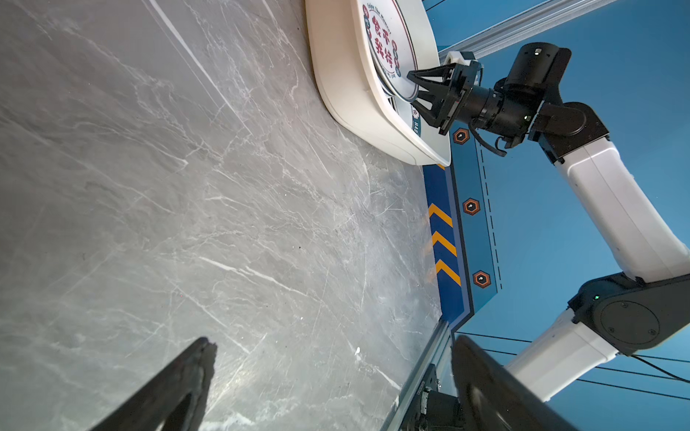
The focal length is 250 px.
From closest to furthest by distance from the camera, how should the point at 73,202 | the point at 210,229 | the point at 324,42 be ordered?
1. the point at 73,202
2. the point at 210,229
3. the point at 324,42

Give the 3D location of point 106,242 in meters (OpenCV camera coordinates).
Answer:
(-0.137, 0.015, 0.136)

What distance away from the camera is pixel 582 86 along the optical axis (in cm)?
61.0

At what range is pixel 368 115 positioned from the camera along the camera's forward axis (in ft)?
1.030

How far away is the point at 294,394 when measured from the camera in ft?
0.798

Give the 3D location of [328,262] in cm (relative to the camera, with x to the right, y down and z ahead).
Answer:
(-2.2, 5.4, 30.9)

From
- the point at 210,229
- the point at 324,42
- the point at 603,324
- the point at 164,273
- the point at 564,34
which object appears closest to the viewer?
the point at 164,273

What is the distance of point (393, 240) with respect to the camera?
0.491 metres

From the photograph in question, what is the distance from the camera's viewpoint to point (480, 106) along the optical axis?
408 millimetres

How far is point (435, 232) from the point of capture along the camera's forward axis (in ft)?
2.606

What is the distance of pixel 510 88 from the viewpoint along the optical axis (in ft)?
1.334

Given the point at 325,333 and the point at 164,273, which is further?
the point at 325,333

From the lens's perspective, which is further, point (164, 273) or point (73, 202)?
point (164, 273)

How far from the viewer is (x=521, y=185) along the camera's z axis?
0.680 metres

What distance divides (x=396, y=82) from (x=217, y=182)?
0.381 meters

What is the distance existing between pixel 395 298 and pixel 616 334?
285mm

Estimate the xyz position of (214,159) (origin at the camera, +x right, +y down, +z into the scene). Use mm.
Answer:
(-107, -43, 196)

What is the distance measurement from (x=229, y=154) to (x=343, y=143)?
0.196 metres

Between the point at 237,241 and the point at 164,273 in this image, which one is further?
the point at 237,241

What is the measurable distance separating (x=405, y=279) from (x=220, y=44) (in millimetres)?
469

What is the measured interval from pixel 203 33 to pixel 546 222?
2.623 feet

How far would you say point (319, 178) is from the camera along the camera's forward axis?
311 millimetres

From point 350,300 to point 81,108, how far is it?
1.013 feet
